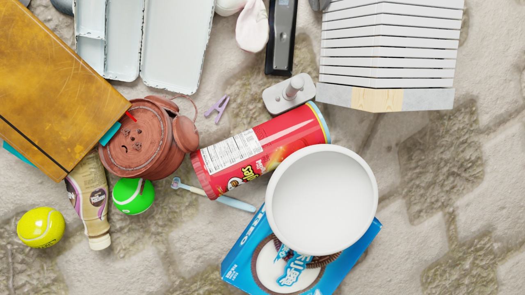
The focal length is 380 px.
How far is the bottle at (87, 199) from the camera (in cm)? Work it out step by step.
Edges: (82, 158), (105, 248)
Real size parallel to the image plane ≈ 15.0 cm
Size in the image = √((105 − 82)² + (248 − 158)²) = 93 px
Distance = focal length × real size / size in the image = 380 × 15.0 / 93 = 61.3 cm
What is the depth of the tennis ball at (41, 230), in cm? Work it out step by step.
Edges: (16, 227), (65, 227)
Real size parallel to the image plane ≈ 7.7 cm
Size in the image = 65 − 16 = 49 px
Distance = focal length × real size / size in the image = 380 × 7.7 / 49 = 59.7 cm
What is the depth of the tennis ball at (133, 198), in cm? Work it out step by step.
Edges: (112, 196), (154, 196)
Real size parallel to the image plane ≈ 6.9 cm
Size in the image = 154 − 112 = 42 px
Distance = focal length × real size / size in the image = 380 × 6.9 / 42 = 62.4 cm
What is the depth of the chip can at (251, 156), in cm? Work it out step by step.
Edges: (198, 178), (325, 122)
Real size parallel to the image plane ≈ 22.7 cm
Size in the image = √((325 − 198)² + (178 − 122)²) = 139 px
Distance = focal length × real size / size in the image = 380 × 22.7 / 139 = 62.1 cm
